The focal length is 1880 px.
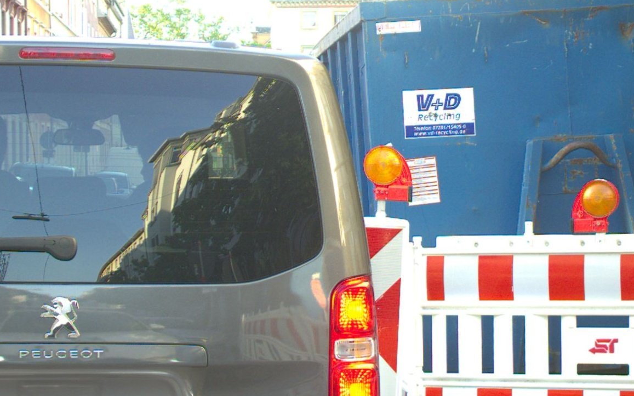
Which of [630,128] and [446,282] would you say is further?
[630,128]

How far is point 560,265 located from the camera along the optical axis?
404 inches

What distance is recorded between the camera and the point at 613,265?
33.3ft

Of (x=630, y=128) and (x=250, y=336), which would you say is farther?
(x=630, y=128)

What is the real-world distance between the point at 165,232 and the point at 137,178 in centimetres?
17

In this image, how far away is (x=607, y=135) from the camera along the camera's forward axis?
11733 millimetres

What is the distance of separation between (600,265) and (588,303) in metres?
0.21

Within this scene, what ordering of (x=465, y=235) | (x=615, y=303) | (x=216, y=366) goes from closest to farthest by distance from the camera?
1. (x=216, y=366)
2. (x=615, y=303)
3. (x=465, y=235)

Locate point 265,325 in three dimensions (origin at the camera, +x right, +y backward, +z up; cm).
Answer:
(-14, -510, -34)

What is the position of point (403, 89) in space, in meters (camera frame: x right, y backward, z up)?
(0.54, -11.60, 0.67)

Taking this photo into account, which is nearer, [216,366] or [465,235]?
[216,366]

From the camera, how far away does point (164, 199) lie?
16.6 ft

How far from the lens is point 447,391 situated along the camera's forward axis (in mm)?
10228

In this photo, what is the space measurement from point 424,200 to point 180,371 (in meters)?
4.89

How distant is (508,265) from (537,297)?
249 millimetres

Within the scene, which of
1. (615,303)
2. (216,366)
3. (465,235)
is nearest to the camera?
(216,366)

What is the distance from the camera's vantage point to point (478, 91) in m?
11.7

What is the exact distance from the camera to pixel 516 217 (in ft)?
38.3

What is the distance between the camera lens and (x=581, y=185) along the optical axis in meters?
11.7

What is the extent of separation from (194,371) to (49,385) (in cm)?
39

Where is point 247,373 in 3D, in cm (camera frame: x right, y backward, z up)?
(-19, -505, -47)

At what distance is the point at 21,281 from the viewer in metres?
5.01

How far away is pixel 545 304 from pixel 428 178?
1.66 m
